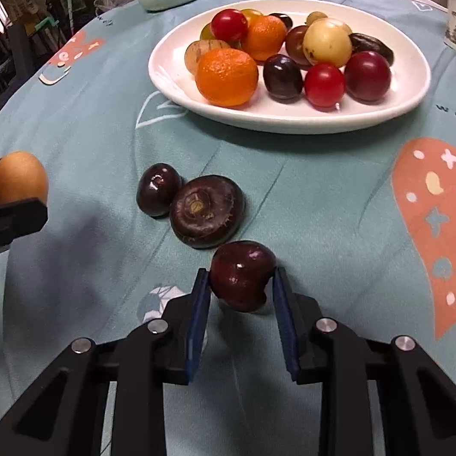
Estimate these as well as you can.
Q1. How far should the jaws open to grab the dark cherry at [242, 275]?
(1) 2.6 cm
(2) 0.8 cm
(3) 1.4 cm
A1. (1) 2.6 cm

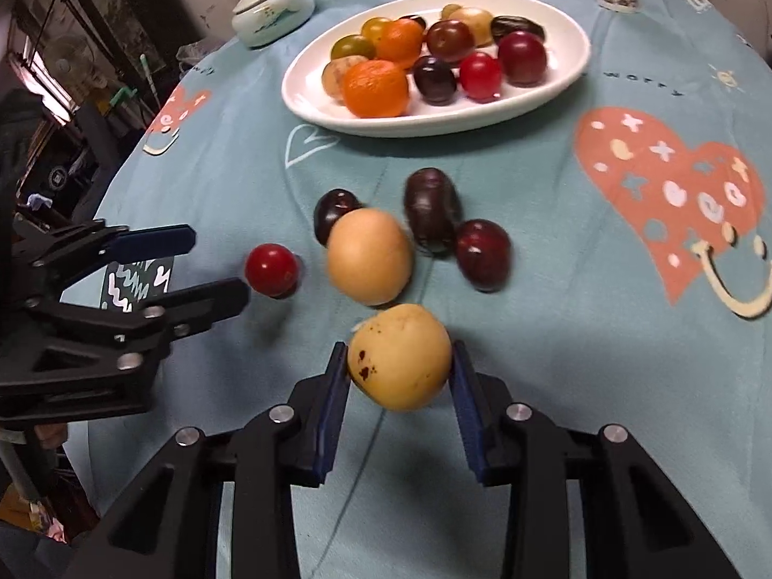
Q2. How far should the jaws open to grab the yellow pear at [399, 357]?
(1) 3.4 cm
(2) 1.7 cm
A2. (1) 3.4 cm

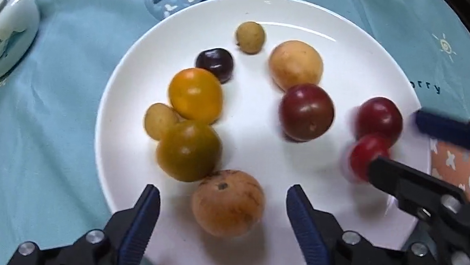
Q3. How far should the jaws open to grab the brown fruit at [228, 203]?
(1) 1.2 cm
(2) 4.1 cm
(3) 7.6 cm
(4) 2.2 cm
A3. (2) 4.1 cm

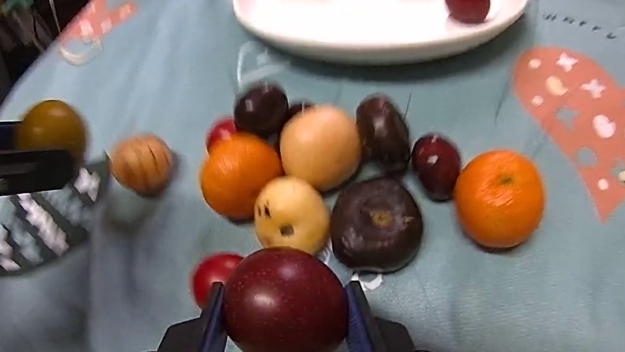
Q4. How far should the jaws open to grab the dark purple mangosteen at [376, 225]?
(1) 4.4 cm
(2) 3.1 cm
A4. (1) 4.4 cm

